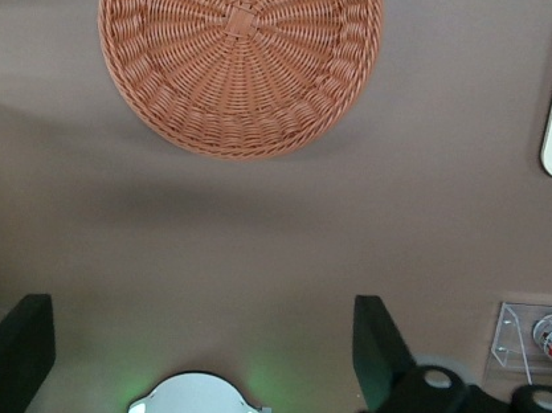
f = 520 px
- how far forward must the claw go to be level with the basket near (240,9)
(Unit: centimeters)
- 43.2 centimeters
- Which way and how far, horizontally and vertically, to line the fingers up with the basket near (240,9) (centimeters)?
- 0.8 centimeters right, then 12.6 centimeters up
